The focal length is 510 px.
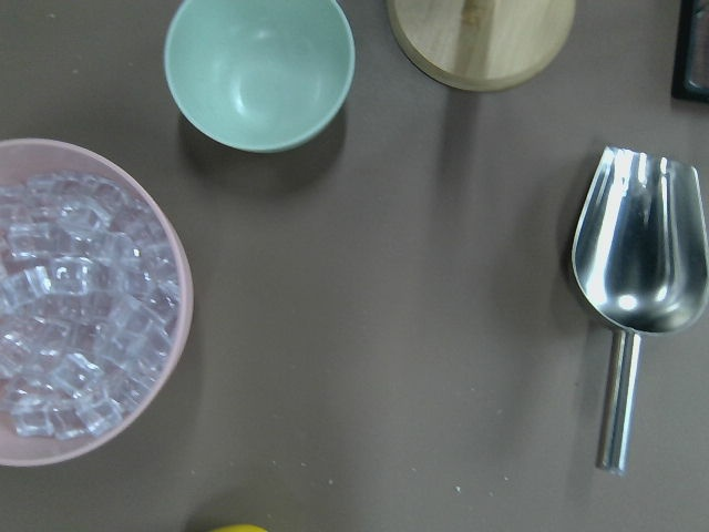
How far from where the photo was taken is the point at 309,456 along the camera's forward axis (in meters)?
0.395

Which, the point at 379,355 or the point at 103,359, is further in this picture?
the point at 379,355

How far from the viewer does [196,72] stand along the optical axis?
38.3cm

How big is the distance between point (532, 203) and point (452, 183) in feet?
0.212

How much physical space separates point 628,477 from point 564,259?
0.561 feet

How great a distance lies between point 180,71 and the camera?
1.213 feet

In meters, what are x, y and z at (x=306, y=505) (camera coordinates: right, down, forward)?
(-0.038, 0.185, 0.392)

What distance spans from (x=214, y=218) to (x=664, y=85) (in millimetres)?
376

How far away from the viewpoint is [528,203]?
40.6 centimetres

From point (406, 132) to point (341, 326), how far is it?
16.4 centimetres

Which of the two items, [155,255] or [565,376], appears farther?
[565,376]

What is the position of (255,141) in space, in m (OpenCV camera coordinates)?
(-0.077, -0.094, 0.392)

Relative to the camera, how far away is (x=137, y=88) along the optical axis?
1.395 ft

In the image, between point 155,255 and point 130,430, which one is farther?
point 130,430

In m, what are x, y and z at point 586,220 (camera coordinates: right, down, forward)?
(0.177, -0.034, 0.392)

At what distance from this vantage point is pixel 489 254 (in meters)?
0.404

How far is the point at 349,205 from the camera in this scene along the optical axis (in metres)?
0.410

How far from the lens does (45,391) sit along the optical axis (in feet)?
1.160

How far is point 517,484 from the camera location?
38.9 cm

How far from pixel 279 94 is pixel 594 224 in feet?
0.869

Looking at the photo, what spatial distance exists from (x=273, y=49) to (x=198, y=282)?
19.3 cm
